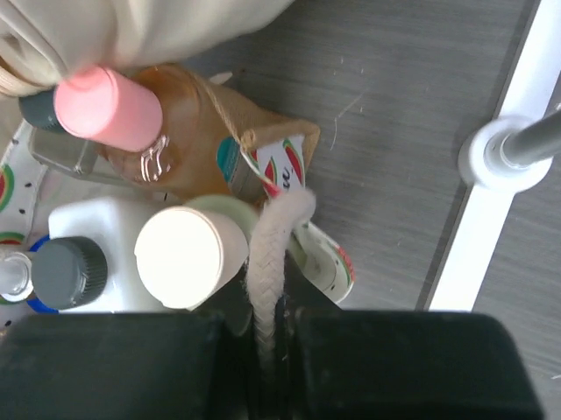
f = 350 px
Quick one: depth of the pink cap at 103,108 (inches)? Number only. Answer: 5.1
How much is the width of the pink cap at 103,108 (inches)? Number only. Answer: 1.1
